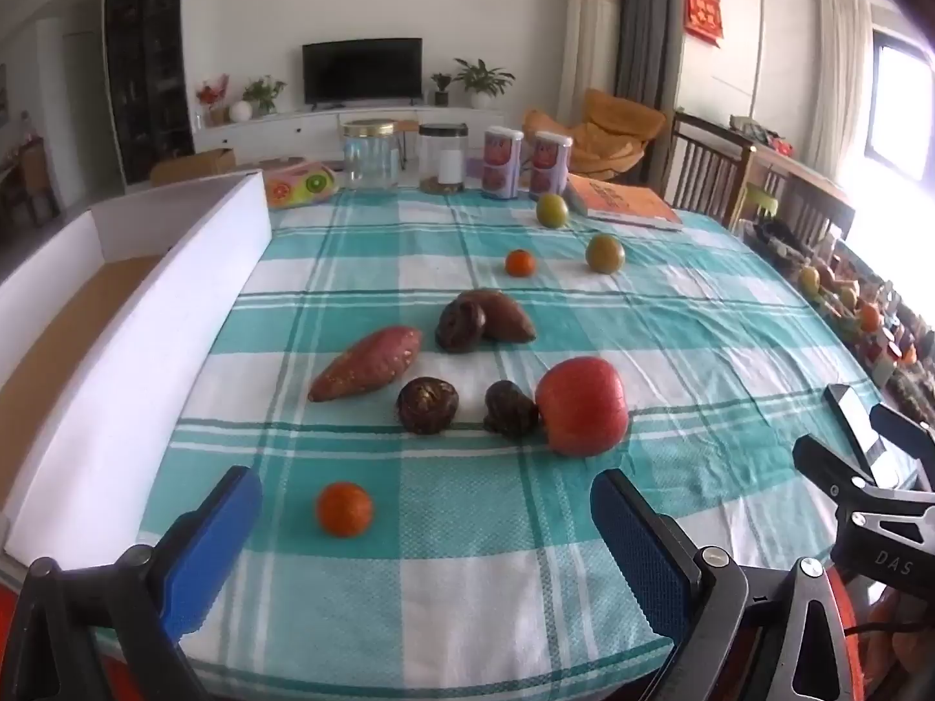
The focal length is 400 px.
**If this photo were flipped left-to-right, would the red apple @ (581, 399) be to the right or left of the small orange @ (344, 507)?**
Left.

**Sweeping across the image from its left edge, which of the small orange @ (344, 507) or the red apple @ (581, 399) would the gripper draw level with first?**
The small orange.

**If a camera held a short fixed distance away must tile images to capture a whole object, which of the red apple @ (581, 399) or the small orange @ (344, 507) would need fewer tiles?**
The small orange.

